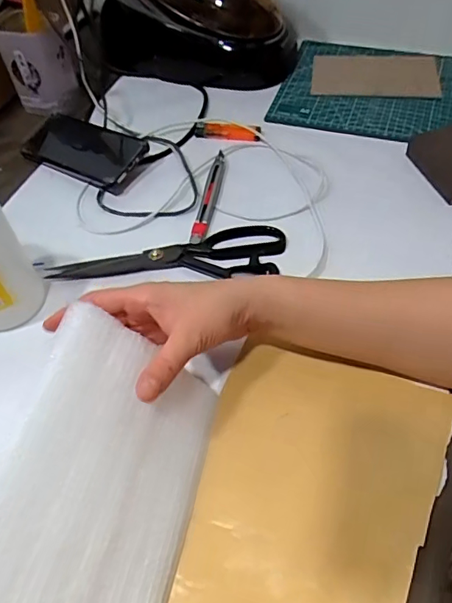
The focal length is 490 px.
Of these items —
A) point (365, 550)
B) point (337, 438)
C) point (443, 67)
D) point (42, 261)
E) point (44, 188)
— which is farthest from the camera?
point (443, 67)

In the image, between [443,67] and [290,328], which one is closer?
[290,328]

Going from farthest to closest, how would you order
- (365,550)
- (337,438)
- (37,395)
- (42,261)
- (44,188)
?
1. (44,188)
2. (42,261)
3. (337,438)
4. (365,550)
5. (37,395)

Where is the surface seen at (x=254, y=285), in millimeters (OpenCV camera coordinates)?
(23, -13, 384)

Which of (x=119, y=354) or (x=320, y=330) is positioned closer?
(x=119, y=354)

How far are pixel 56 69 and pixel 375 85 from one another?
0.45 metres

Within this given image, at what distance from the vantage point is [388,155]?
599mm

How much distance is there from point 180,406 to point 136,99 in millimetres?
501

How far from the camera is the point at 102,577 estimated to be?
0.968ft

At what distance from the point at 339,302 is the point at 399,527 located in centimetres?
16.9

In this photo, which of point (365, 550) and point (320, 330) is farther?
point (320, 330)

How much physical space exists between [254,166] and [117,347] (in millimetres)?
346

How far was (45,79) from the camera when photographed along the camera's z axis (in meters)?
0.64

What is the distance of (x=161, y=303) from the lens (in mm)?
369

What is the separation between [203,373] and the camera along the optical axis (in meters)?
0.43

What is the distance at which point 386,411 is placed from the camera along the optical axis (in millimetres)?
404

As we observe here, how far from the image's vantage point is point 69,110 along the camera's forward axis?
687 millimetres

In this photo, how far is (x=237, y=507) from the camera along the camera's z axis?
364mm

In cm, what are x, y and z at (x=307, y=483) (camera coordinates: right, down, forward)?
(6.2, 13.9, 37.3)

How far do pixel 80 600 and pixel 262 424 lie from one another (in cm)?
17.9

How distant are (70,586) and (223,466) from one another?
0.460 ft

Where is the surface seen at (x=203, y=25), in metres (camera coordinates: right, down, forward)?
(-0.031, -0.369, 0.659)

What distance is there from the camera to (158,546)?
1.088 feet
